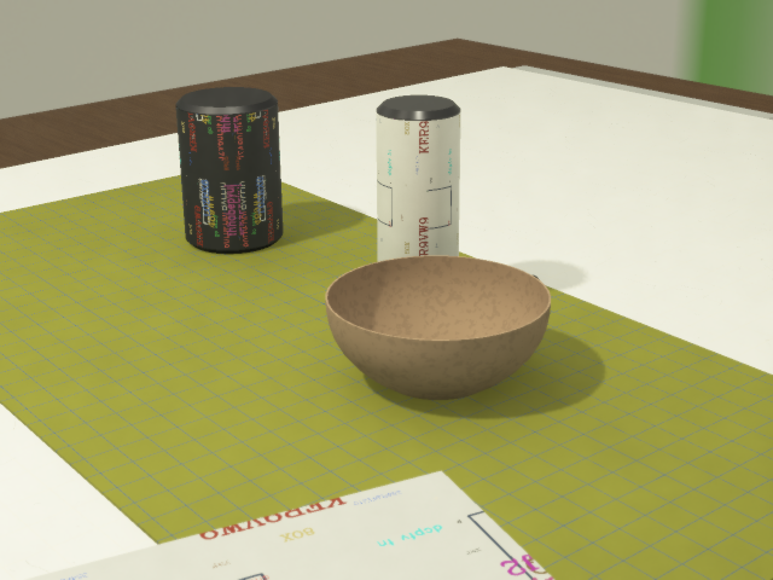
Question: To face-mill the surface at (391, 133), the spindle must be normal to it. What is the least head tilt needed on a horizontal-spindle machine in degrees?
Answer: 0

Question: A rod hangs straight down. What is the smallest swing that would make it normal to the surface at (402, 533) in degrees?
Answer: 0

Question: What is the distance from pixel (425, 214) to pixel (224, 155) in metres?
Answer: 0.182

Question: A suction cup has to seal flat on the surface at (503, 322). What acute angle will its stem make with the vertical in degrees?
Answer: 53

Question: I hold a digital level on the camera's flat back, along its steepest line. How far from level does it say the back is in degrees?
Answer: 68

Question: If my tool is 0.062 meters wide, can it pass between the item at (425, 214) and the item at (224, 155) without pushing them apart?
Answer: Yes

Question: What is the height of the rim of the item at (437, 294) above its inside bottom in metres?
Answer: 0.047

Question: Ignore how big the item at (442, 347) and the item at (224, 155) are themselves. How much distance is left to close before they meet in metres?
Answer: 0.180

